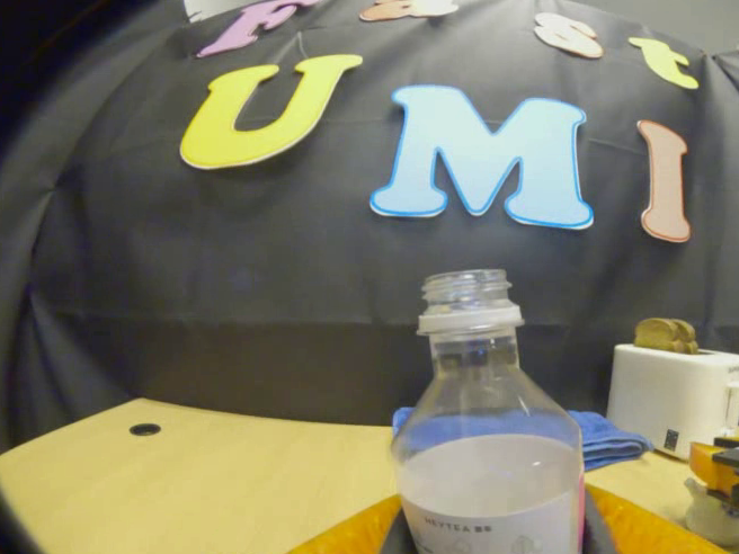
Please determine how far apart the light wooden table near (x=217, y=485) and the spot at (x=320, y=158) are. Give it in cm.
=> 57.7 cm
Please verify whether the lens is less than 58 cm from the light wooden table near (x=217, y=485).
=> yes
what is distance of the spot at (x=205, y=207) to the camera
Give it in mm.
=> 638 mm
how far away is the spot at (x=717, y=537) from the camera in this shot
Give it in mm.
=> 106 mm
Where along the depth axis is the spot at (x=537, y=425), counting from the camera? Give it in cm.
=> 8.2 cm
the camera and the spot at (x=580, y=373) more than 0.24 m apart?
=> yes
